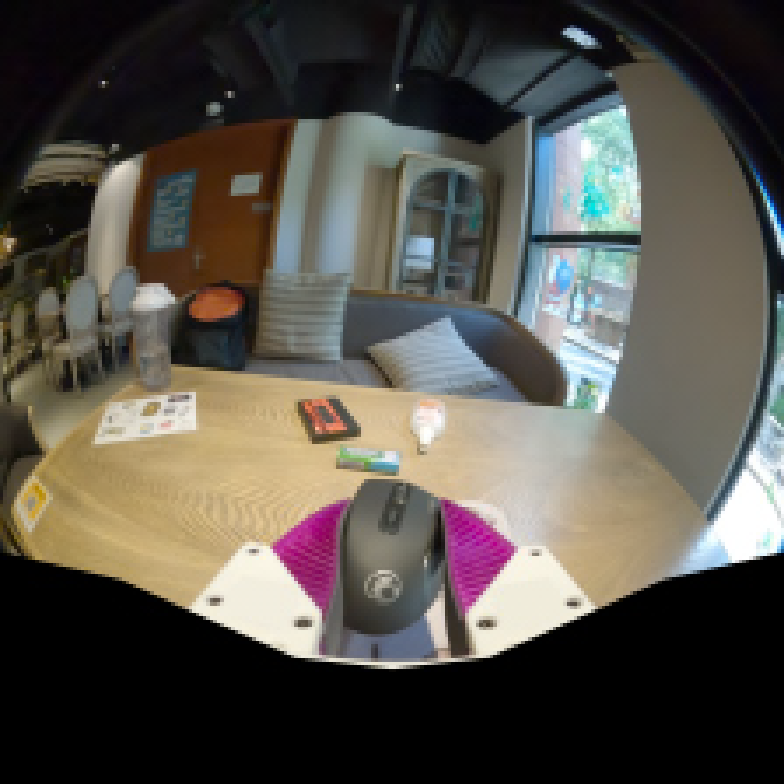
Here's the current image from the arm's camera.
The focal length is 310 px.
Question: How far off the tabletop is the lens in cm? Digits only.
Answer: 26.4

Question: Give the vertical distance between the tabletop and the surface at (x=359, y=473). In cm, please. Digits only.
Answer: 0.0

